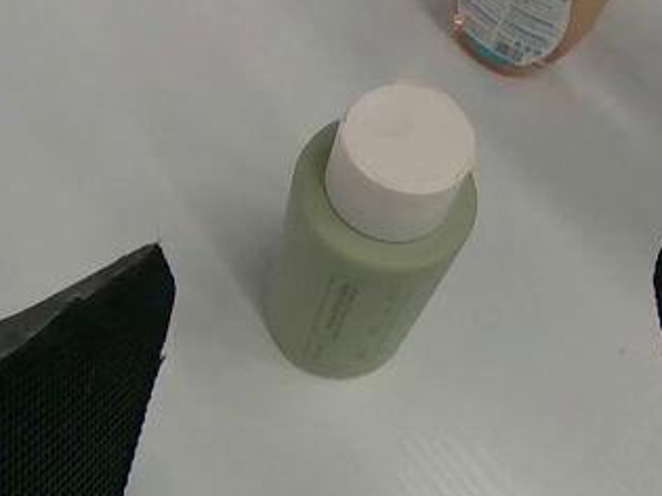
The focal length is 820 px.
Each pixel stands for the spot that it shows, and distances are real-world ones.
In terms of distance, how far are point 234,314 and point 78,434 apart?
26.5 cm

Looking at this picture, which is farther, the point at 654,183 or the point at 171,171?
the point at 654,183

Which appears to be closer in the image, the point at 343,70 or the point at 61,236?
the point at 61,236

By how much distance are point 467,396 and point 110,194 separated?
7.51 inches

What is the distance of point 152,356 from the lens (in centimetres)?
14.4

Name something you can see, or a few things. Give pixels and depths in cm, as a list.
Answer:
- cream cap [402, 156]: 25.0 cm

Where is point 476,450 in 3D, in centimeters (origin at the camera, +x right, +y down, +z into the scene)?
(6.5, 8.9, 36.9)

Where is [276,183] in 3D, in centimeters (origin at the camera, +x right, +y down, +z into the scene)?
(-2.6, -3.2, 41.2)

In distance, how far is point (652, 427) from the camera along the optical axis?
384 mm

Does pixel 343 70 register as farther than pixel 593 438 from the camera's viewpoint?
Yes

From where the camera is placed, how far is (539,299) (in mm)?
404

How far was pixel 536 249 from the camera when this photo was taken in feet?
1.365

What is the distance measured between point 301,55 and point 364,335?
190mm

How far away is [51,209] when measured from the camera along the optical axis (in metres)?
0.391

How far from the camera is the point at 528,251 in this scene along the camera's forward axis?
1.360 feet

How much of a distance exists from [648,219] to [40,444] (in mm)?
389

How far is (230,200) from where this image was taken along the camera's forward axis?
40.5cm

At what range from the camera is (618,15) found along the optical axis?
1.628 ft
